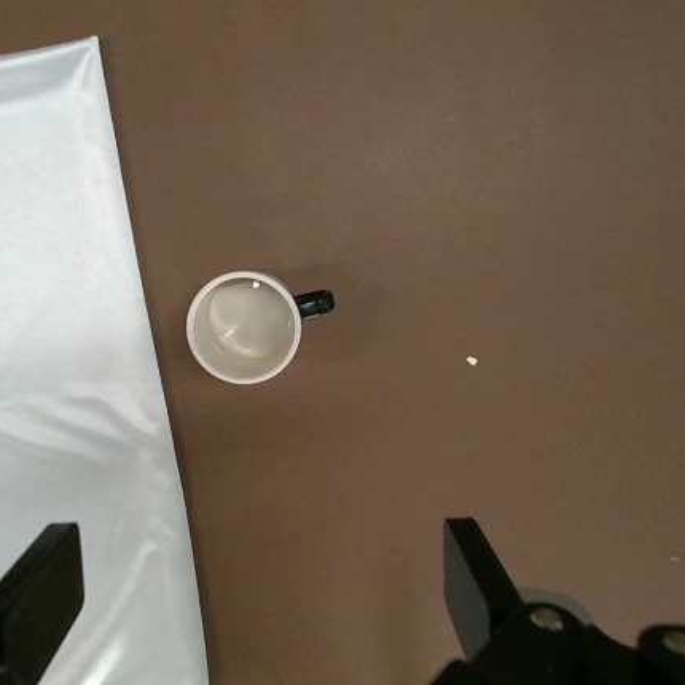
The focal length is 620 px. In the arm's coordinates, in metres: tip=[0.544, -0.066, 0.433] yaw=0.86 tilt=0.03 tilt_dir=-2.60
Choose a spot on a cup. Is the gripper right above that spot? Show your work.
Cup: pixel (246, 317)
Where the gripper would land: (300, 331)
Offset right in the image: about -0.054 m
Offset up in the image: about 0.002 m
Image right, in the arm's axes = (cos(yaw), sin(yaw)) = (cos(0.86), sin(0.86)) = (0.652, 0.758)
Image up, in the arm's axes = (-sin(yaw), cos(yaw)) = (-0.758, 0.652)
Move = offset right * image right + offset up * image up = -0.054 * (0.652, 0.758) + 0.002 * (-0.758, 0.652) = (-0.037, -0.040) m
Goal = tip + move = (0.544, -0.066) + (-0.037, -0.040) = (0.507, -0.106) m
Length of the move = sqrt((-0.037)^2 + (-0.040)^2) = 0.054 m
Lined up (within 0.02 m)? 0.054 >= 0.02, so no
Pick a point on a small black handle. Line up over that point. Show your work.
Small black handle: pixel (313, 303)
Where the gripper would land: (300, 331)
Offset right in the image: about 0.010 m
Offset up in the image: about 0.022 m
Image right, in the arm's axes = (cos(yaw), sin(yaw)) = (cos(0.86), sin(0.86)) = (0.652, 0.758)
Image up, in the arm's axes = (-sin(yaw), cos(yaw)) = (-0.758, 0.652)
Move = offset right * image right + offset up * image up = 0.010 * (0.652, 0.758) + 0.022 * (-0.758, 0.652) = (-0.010, 0.022) m
Goal = tip + move = (0.544, -0.066) + (-0.010, 0.022) = (0.534, -0.044) m
Length of the move = sqrt((-0.010)^2 + 0.022^2) = 0.024 m
Lined up already (within 0.02 m)? 0.024 >= 0.02, so no
